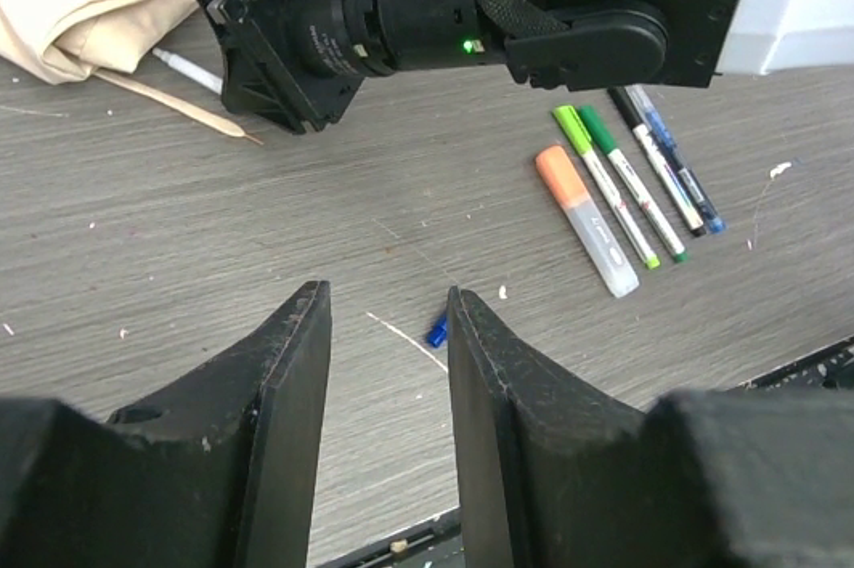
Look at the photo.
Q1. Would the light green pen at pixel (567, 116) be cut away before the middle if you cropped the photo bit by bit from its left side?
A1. No.

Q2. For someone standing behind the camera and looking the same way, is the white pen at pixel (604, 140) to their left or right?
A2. Right.

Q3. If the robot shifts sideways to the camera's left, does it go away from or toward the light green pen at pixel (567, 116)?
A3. Away from.

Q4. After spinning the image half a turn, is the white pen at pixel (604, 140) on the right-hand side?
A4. No.

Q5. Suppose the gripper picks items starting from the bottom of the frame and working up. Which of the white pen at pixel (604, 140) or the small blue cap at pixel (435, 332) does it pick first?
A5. The small blue cap.

